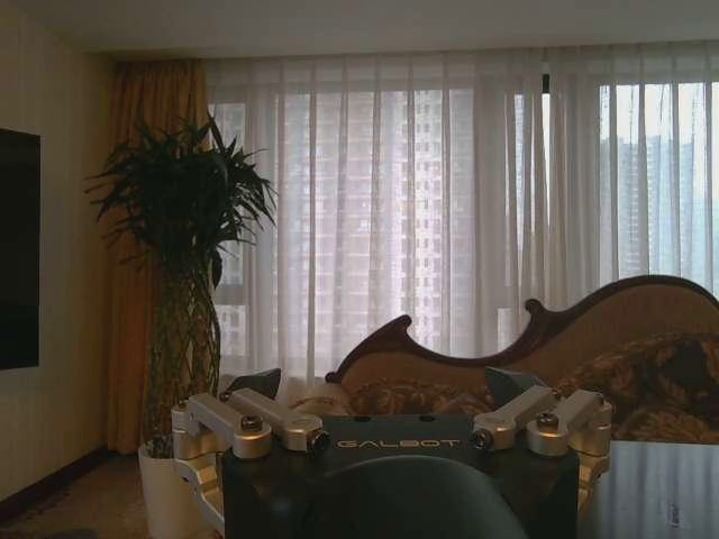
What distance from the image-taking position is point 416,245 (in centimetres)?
252.9

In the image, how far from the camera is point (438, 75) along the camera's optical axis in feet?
8.30

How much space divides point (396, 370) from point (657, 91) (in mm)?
2165

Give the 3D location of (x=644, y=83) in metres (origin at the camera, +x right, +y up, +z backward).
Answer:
(1.593, 1.077, -2.461)

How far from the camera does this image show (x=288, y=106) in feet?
8.54

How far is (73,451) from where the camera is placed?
2306 millimetres

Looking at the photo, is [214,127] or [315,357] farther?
[315,357]

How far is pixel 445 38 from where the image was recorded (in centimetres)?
223.0

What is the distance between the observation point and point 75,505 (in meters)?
2.03

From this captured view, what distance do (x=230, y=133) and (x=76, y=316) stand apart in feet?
4.31

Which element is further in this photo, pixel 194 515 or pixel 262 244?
pixel 262 244

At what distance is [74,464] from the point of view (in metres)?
2.30

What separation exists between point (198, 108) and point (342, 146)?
2.773 feet

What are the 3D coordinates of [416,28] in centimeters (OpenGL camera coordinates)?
(26.8, 119.3, -212.4)

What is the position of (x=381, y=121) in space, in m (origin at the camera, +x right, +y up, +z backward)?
(0.118, 0.887, -2.554)

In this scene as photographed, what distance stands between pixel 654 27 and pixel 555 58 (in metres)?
0.49

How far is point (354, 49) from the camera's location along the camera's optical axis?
2355mm

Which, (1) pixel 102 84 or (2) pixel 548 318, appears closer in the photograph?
(2) pixel 548 318

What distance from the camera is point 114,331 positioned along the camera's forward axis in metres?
2.47

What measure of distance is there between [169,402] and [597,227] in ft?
7.72

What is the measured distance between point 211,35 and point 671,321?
2459 millimetres
